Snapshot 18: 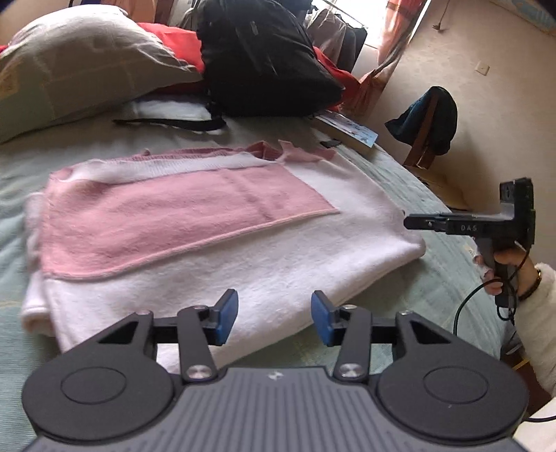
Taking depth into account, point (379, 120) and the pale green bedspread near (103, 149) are 202.7 centimeters apart.
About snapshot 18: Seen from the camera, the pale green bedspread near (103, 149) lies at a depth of 29.2 centimeters.
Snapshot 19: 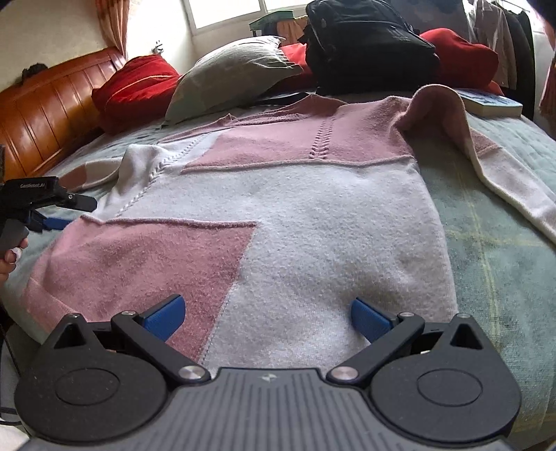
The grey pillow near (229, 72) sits 64.5 centimeters from the camera.
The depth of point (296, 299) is 15.3 centimeters.
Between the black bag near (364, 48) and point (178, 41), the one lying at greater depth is point (178, 41).
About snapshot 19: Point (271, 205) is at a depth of 22.8 centimeters.
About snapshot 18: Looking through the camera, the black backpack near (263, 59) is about 42.3 centimeters away.
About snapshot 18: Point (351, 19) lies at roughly 154.8 centimeters from the camera.
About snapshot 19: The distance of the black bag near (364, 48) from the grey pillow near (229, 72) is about 39.7 centimeters.
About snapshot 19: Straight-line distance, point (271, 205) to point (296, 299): 10.1 centimeters.
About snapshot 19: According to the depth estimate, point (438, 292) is 12.8 centimeters from the camera.
